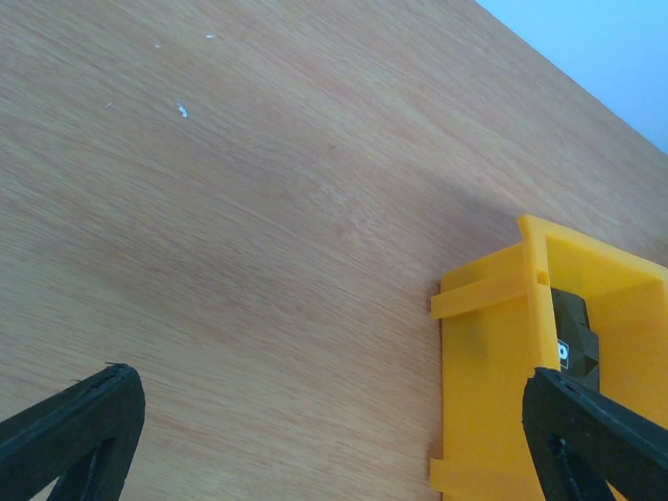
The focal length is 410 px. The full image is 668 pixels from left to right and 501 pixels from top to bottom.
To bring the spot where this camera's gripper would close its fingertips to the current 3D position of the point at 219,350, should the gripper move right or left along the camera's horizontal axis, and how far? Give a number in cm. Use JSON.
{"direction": "left", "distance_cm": 5.2}

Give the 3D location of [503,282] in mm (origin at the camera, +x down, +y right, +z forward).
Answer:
(17, 86, 203)

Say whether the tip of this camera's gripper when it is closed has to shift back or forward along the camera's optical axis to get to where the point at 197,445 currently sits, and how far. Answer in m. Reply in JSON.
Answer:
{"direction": "forward", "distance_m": 0.076}

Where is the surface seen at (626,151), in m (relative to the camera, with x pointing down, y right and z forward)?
(-0.106, 0.328, 0.448)

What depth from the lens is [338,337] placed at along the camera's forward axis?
21.7cm

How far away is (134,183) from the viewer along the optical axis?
19.8 cm

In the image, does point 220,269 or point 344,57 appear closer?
point 220,269

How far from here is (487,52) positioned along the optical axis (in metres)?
0.389

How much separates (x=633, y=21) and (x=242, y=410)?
489 mm

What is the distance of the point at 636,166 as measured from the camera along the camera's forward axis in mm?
446

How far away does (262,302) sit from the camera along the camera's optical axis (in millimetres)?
206

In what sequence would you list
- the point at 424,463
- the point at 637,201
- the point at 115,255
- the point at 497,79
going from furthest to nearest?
the point at 637,201 → the point at 497,79 → the point at 424,463 → the point at 115,255

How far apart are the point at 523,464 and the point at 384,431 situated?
67 mm

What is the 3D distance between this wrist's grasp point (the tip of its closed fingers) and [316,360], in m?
0.115

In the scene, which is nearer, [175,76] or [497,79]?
[175,76]

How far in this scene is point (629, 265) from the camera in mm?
224

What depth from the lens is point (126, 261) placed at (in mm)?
184

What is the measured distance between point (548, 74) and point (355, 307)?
14.39 inches

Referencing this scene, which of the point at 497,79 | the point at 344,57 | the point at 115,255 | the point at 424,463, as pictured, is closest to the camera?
the point at 115,255

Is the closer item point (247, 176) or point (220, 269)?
point (220, 269)

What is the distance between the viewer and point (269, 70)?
0.855 ft

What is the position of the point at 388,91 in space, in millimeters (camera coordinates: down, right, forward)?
(-117, 43, 304)

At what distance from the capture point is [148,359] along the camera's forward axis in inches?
6.87

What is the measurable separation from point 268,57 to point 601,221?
326mm

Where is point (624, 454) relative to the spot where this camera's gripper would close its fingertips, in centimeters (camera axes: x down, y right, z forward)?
(-0.2, 4.5, -3.2)

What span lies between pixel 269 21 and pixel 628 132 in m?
0.431
